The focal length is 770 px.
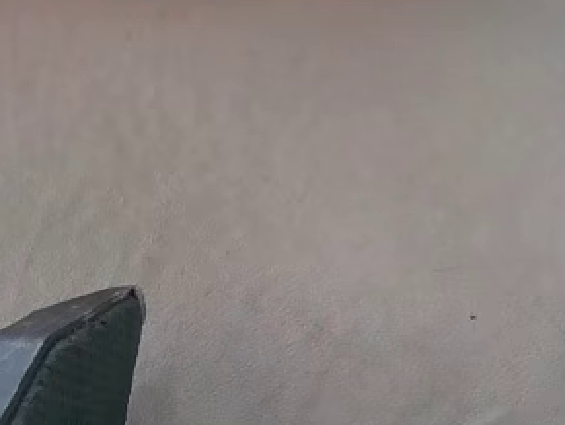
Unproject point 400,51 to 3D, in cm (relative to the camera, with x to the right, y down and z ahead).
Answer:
(2.2, -3.0, 14.3)

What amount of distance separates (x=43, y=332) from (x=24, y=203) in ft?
0.15

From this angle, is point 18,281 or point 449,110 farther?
point 449,110

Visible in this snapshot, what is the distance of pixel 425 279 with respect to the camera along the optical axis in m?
0.11

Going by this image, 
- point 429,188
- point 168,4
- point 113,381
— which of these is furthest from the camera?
point 168,4

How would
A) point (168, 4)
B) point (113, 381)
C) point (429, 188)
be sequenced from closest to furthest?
1. point (113, 381)
2. point (429, 188)
3. point (168, 4)

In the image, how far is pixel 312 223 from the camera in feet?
0.39

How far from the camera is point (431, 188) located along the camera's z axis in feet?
0.41

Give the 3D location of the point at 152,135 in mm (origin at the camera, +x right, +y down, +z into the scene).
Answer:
(-21, -12, 129)

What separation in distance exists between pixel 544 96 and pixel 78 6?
0.09m

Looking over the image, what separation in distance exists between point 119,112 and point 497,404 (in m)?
0.08

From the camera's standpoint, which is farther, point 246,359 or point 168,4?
point 168,4

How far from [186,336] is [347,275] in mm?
25

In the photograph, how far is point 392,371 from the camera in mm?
103

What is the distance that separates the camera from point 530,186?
124mm

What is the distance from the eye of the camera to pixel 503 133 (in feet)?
0.43

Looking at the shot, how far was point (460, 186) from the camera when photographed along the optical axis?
0.12m

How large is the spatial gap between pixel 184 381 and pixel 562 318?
54mm

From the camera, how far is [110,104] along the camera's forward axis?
0.13m

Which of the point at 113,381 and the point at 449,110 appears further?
the point at 449,110

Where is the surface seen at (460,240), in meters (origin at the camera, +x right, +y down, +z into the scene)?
(0.028, 0.004, 0.117)

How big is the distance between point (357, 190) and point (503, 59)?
1.68 inches

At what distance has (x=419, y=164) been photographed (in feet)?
0.41
